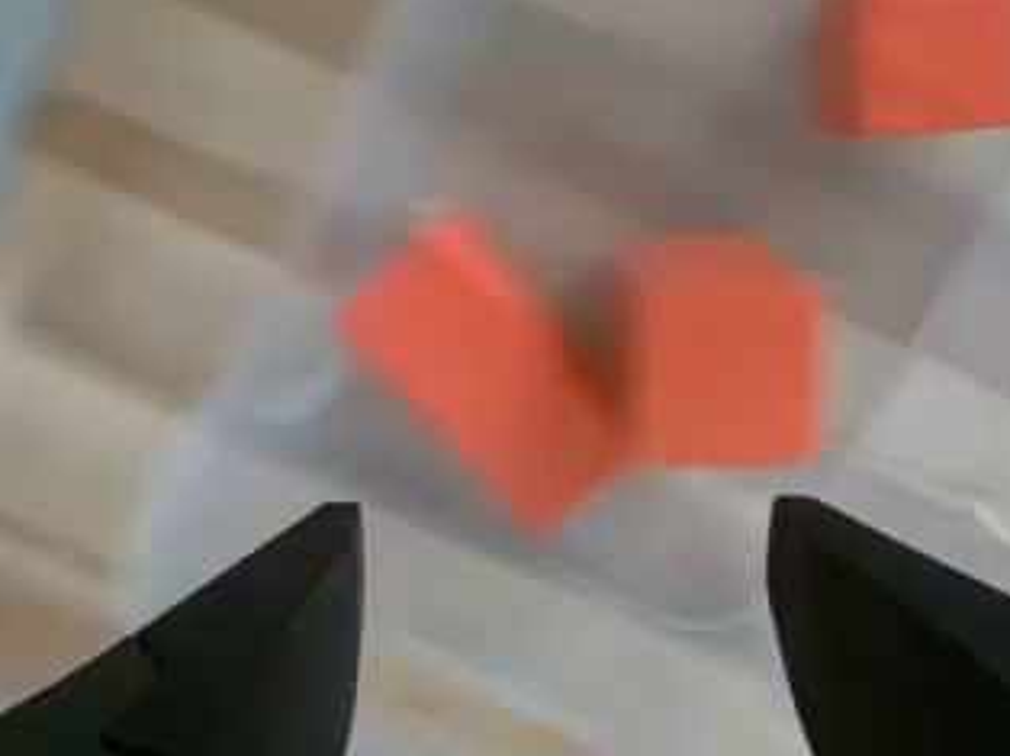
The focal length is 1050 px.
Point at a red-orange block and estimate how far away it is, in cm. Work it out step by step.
Position in the image: (728, 329)
Edges: (625, 350), (825, 350)
Apparent span = 825 - 625 = 200 px
True span ≈ 3.2 cm
Distance from the camera = focal length · true span / apparent span = 1050 · 3.2 / 200 = 16.8 cm
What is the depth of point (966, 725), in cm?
7.0
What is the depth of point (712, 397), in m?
0.170
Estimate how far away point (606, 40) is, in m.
0.221
